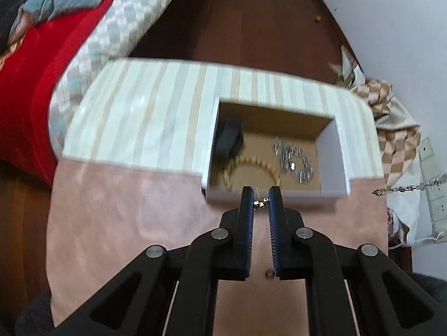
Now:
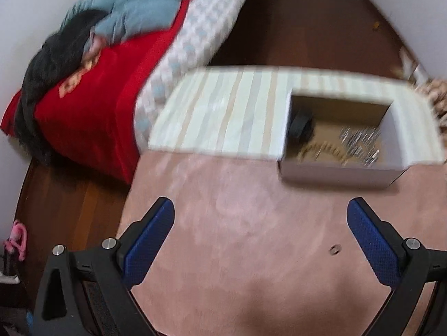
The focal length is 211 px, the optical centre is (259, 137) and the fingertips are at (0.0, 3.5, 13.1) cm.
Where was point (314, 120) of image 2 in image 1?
[245, 128]
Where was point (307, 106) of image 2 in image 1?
[237, 112]
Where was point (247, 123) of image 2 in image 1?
[167, 130]
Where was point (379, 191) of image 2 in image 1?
[317, 211]
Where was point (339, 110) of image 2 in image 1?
[274, 120]
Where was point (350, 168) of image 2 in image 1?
[284, 189]
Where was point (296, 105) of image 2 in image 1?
[225, 112]
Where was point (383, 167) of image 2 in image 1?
[321, 186]
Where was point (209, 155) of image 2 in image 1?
[126, 169]
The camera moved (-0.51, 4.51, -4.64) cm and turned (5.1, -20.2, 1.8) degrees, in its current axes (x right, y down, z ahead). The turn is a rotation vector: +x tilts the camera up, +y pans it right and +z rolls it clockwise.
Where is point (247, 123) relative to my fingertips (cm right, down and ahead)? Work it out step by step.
Match in image 1: (167, 130)
Lens distortion: small
Corrected for the turn = (167, 130) rotated by (-5.1, 20.2, -1.8) degrees = (247, 150)
Parallax in y = 150 - 123 = 27 px
Pixels from centre = 150 - 137 = 13 px
Depth = (focal length * move down - pixels from centre * move ahead) / parallax = (211 * 4.51 - 13 * (-4.64)) / 27 = (951.61 - (-60.32)) / 27 = 1011.93 / 27 = 37.5 cm
Right of the camera = (x - centre x) * depth / focal length = (247 - 259) * 37.5 / 211 = -2.1 cm
Down from the camera = (y - centre y) * depth / focal length = (123 - 137) * 37.5 / 211 = -2.5 cm
From the fingertips = (right, down, depth) - fingertips = (-2.1, -2.5, 37.5) - (0.0, 3.5, 13.1) = (-2.1, -6.0, 24.4) cm
Between the fingers? no
